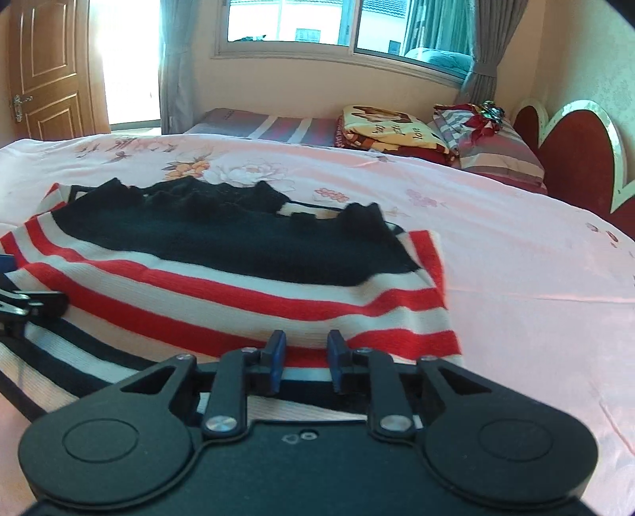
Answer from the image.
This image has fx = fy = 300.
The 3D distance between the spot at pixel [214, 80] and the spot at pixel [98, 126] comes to 4 ft.
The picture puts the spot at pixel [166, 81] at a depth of 5 ft.
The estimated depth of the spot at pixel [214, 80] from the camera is 5 ft.
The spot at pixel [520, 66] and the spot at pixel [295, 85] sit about 5 ft from each other.
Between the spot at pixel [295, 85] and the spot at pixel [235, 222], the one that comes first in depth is the spot at pixel [235, 222].
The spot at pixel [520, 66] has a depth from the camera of 4 ft.
